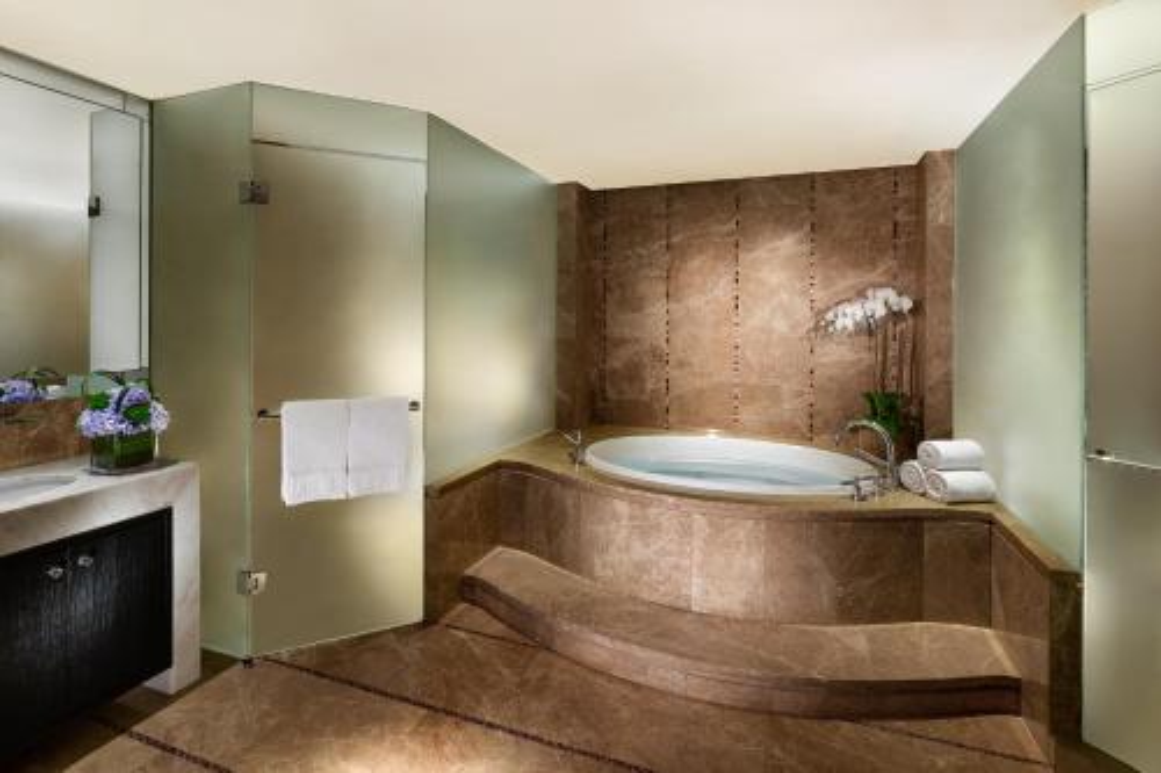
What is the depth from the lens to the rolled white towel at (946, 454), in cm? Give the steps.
Opposite edges: (916, 454), (984, 454)
Actual span across the line of sight ~ 27.7 cm
Span in pixels = 984 - 916 = 68 px
Focal length ~ 620 px
Depth = focal length * actual span / span in pixels = 620 * 27.7 / 68 = 252.6 cm
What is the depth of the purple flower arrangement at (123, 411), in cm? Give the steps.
Opposite edges: (77, 419), (169, 414)
Actual span across the line of sight ~ 30.8 cm
Span in pixels = sqrt((169 - 77)**2 + (419 - 414)**2) = 92 px
Depth = focal length * actual span / span in pixels = 620 * 30.8 / 92 = 207.6 cm
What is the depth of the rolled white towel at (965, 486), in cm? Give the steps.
Opposite edges: (926, 486), (996, 487)
Actual span across the line of sight ~ 27.7 cm
Span in pixels = sqrt((996 - 926)**2 + (487 - 486)**2) = 70 px
Depth = focal length * actual span / span in pixels = 620 * 27.7 / 70 = 245.3 cm
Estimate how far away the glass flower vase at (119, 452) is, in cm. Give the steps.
Opposite edges: (88, 455), (158, 448)
Actual span across the line of sight ~ 23.4 cm
Span in pixels = sqrt((158 - 88)**2 + (455 - 448)**2) = 70 px
Depth = focal length * actual span / span in pixels = 620 * 23.4 / 70 = 207.3 cm
